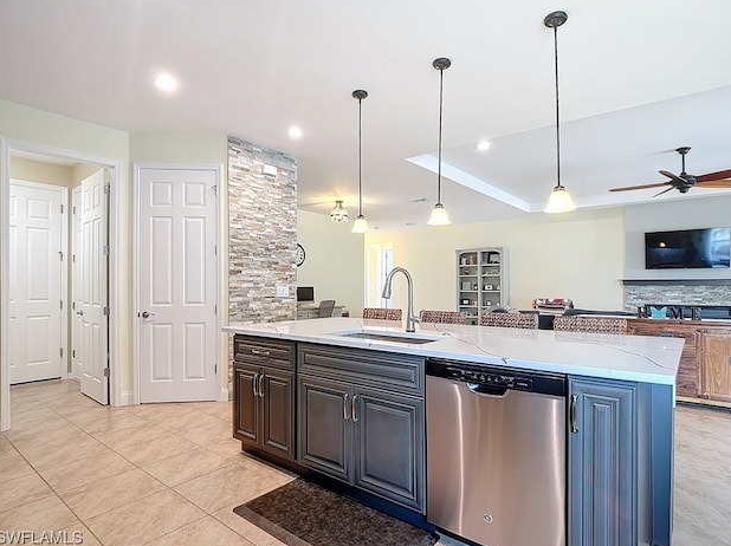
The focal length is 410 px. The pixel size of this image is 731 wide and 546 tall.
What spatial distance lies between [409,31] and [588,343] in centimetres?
202

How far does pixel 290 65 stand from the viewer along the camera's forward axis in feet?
9.04

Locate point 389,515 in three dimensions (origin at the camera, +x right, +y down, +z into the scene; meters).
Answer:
(0.13, 1.27, 2.13)

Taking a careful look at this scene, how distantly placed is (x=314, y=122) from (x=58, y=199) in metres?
3.64

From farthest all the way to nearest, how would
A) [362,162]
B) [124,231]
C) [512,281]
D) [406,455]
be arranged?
[512,281] → [362,162] → [124,231] → [406,455]

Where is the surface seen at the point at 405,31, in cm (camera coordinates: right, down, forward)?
(23, -141, 236)

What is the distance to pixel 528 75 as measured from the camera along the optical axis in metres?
2.83

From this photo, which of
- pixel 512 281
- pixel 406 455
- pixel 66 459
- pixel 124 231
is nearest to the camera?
pixel 406 455

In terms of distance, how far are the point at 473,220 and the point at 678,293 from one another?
383cm

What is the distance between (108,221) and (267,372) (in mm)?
2605

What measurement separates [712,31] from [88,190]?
5.42 metres

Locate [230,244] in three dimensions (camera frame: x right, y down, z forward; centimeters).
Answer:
(-138, -30, 414)

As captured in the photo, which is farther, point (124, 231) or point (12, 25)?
point (124, 231)

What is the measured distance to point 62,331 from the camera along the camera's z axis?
5.11 meters

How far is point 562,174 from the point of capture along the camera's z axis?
18.3 ft

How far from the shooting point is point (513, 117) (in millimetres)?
3544

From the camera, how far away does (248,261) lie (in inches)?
169

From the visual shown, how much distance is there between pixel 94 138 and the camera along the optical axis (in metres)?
3.84

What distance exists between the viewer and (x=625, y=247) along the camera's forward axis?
6762 millimetres

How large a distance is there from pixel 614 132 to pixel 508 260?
4644 mm

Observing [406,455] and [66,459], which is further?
[66,459]

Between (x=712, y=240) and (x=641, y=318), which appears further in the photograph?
(x=712, y=240)

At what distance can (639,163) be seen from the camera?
5054 mm
